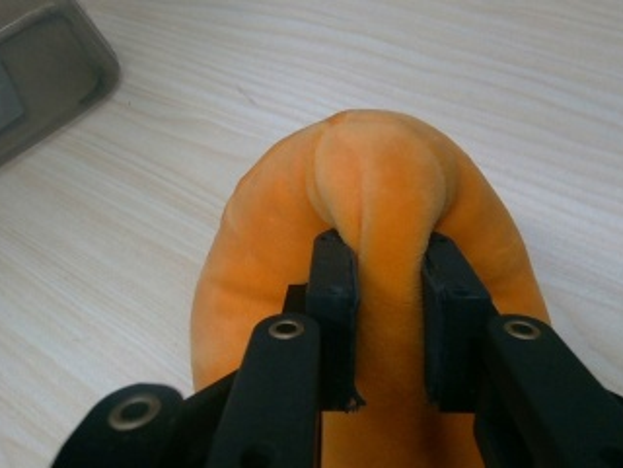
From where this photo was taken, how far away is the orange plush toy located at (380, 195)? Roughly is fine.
9 centimeters
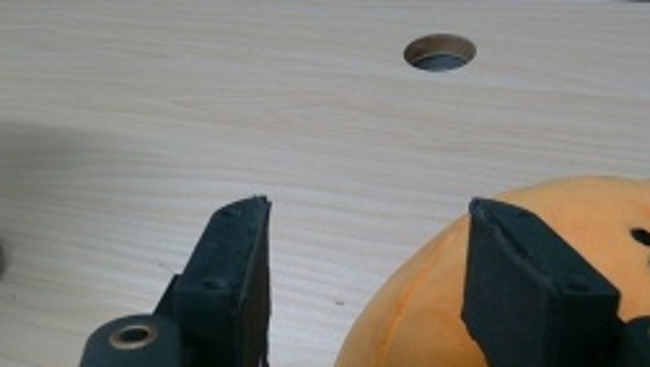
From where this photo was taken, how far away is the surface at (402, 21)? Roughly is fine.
44 centimeters
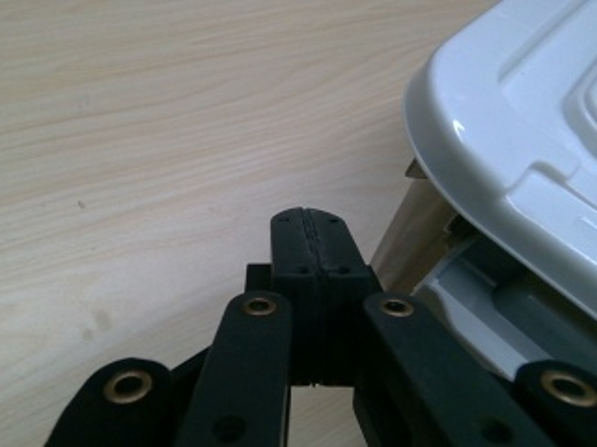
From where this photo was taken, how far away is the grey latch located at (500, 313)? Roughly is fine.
10 centimeters
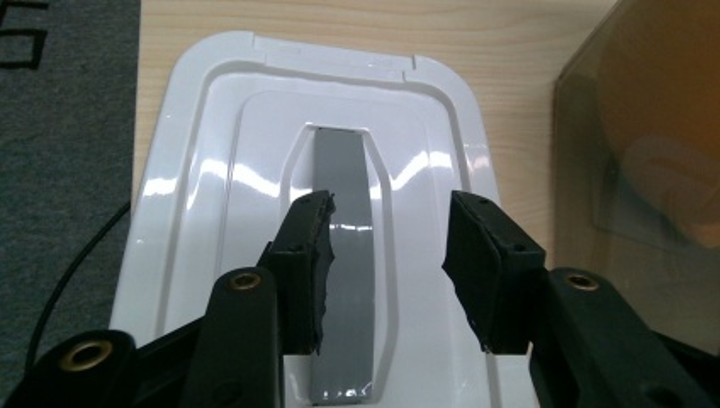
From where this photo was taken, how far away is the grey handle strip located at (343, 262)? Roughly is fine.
15 centimeters
